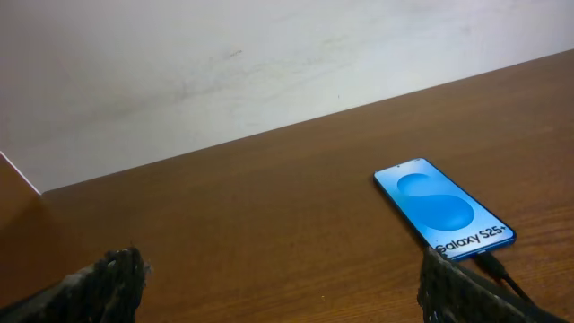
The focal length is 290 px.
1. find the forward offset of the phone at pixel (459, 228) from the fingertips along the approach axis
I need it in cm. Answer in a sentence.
It's 15.8 cm.
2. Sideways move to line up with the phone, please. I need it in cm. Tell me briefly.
About 17.1 cm right.
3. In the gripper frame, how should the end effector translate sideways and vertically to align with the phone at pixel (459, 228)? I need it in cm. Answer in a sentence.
It's 17.1 cm right and 11.2 cm down in the gripper's frame.
